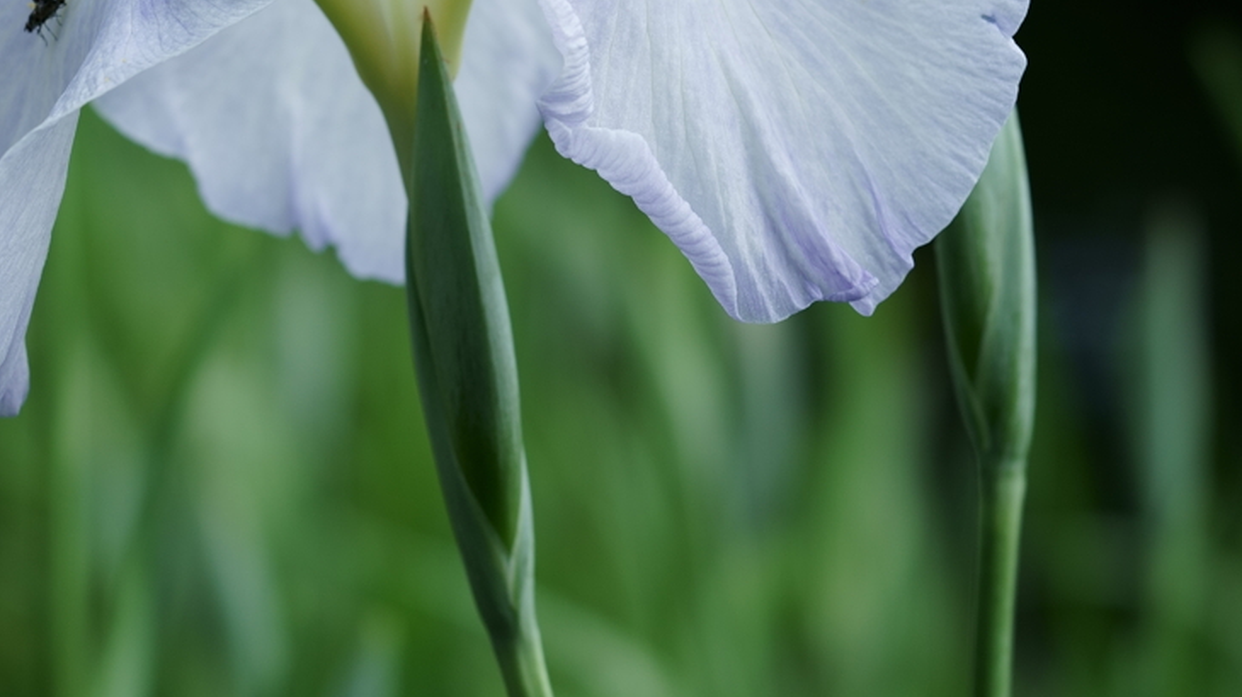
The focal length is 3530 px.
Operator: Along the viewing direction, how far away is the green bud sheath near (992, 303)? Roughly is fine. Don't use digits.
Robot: Three hundred ninety-three millimetres
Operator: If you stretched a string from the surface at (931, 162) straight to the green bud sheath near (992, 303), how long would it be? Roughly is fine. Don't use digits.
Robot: Thirty-five millimetres
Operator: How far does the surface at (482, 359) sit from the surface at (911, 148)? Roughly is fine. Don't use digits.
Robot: Forty-nine millimetres
